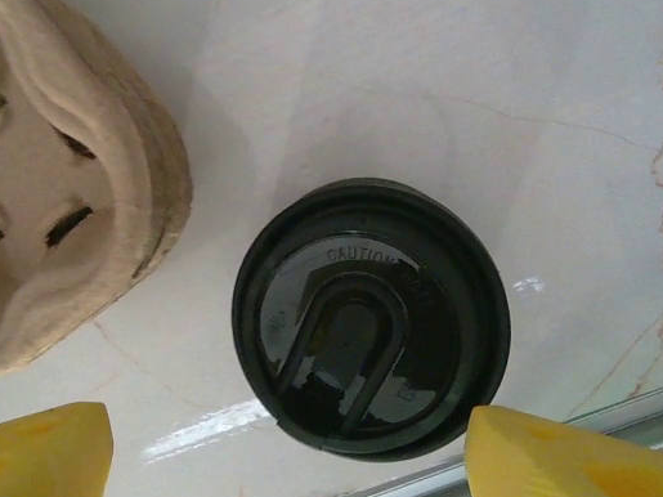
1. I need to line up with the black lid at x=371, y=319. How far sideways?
Estimate: 26 millimeters right.
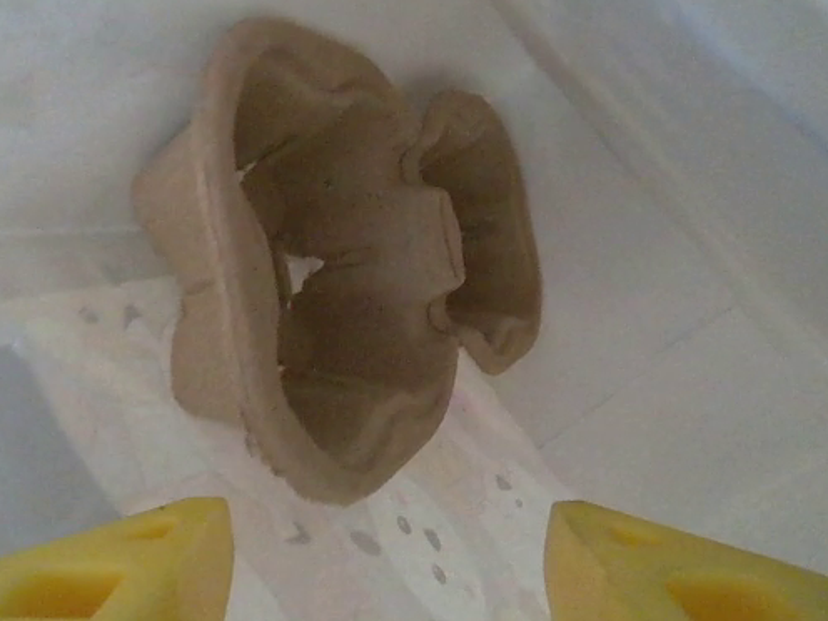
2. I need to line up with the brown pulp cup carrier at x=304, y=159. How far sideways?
Estimate: 25 millimeters left.
